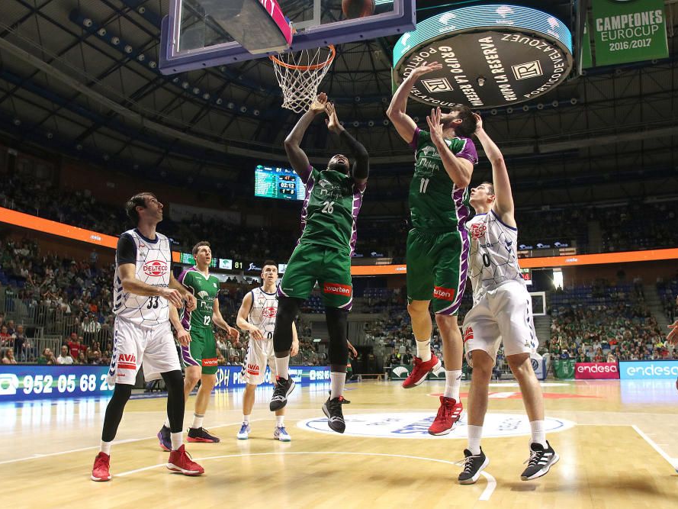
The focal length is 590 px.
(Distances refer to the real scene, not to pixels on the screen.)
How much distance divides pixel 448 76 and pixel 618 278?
2790 cm

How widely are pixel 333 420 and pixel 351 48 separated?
2212cm

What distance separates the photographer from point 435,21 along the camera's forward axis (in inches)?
407

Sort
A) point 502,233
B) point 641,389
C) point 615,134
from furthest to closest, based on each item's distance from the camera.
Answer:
point 615,134, point 641,389, point 502,233

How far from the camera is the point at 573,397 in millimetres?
14499

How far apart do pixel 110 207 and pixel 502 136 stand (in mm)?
20666

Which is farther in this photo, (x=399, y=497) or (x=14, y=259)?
(x=14, y=259)

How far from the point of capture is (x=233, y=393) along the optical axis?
60.5 ft

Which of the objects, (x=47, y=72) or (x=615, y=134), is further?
(x=615, y=134)

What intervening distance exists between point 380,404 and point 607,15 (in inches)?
362

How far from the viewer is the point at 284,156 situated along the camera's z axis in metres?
30.7

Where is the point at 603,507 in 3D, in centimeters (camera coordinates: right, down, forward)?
(172, 164, 381)

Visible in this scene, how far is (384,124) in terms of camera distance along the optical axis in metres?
28.7

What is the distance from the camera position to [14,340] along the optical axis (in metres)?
16.1

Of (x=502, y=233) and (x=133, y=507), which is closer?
(x=133, y=507)

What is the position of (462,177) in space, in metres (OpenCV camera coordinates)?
(1.07, -0.67, 5.09)

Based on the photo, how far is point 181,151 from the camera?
30553mm

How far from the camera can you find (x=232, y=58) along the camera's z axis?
692 cm

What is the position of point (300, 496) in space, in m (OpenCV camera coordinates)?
(-0.27, 1.73, 4.24)

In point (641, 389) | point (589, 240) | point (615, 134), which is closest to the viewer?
point (641, 389)

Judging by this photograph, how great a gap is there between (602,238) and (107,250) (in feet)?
91.0

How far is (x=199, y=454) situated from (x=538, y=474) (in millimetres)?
3611

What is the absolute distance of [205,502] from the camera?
4.07 meters
